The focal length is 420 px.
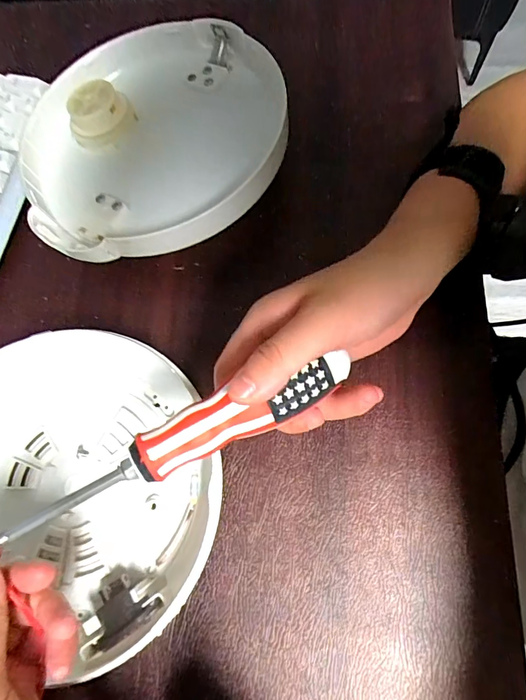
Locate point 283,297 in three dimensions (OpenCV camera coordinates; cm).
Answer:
(1.0, -2.6, 20.6)

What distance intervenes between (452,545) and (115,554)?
0.708 ft

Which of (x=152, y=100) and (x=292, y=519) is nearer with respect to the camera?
(x=292, y=519)

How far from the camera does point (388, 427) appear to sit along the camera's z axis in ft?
0.940

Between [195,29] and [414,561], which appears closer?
[414,561]

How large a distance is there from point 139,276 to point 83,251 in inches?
2.12

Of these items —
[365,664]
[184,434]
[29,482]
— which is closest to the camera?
[184,434]

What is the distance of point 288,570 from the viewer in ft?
0.870

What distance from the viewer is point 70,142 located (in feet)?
1.121

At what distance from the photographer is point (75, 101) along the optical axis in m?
0.326

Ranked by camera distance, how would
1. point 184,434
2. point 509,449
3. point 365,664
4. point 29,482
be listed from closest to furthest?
point 184,434
point 365,664
point 29,482
point 509,449

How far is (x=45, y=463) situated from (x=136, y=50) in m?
0.338

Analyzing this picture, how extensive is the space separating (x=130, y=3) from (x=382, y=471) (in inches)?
21.83

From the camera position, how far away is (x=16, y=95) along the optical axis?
0.363 meters

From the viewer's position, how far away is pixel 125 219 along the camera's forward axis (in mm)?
304

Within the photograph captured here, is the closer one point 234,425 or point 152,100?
point 234,425

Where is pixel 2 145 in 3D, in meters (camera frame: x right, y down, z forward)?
(-0.220, -0.173, 0.351)

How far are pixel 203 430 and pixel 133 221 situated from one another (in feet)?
0.611

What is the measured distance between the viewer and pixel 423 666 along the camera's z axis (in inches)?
9.70

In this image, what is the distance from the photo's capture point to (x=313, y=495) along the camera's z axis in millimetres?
278

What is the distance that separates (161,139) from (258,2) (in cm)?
21.2

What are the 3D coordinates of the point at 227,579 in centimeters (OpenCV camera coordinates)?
(-2.3, 14.7, 26.6)

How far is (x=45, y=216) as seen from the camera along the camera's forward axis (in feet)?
1.005
